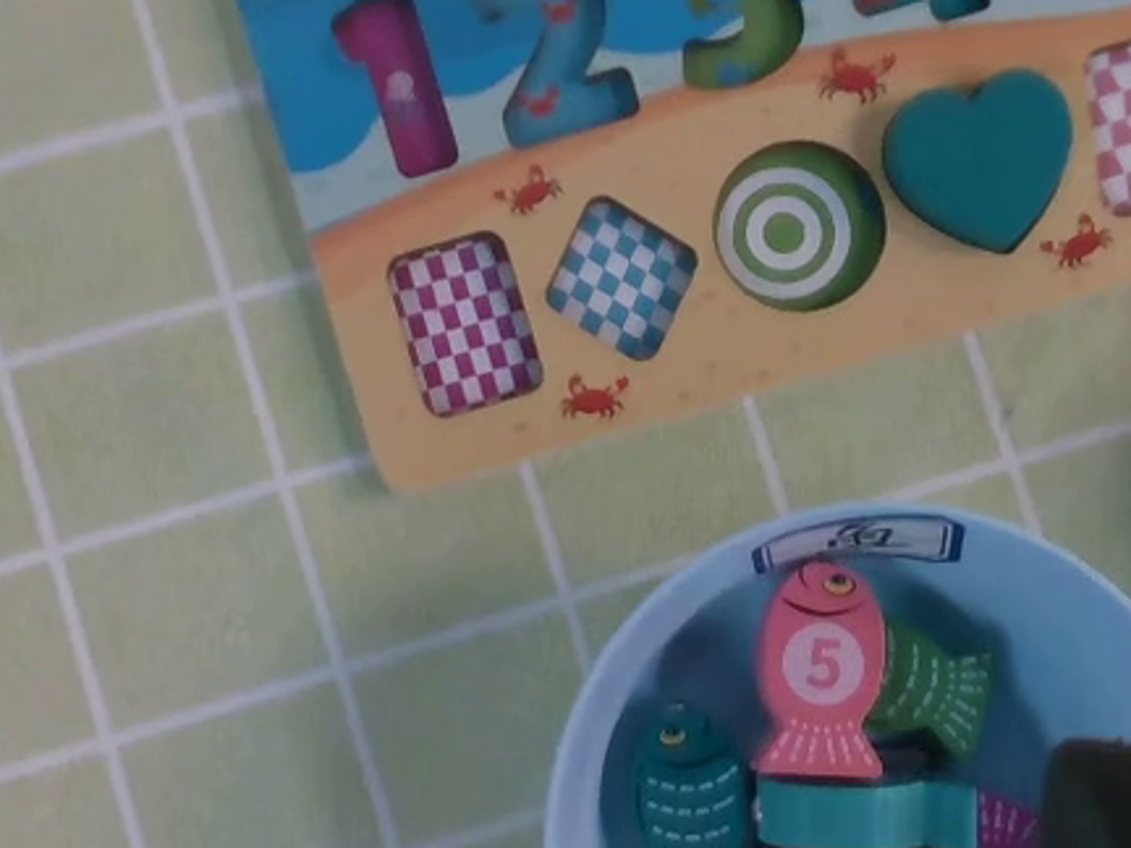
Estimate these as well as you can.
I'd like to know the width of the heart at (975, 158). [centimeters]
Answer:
roughly 3.6 cm
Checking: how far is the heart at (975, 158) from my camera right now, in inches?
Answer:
roughly 13.1 in
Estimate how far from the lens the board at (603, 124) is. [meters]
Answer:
roughly 0.336 m
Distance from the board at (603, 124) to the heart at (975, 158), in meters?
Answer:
roughly 0.078 m
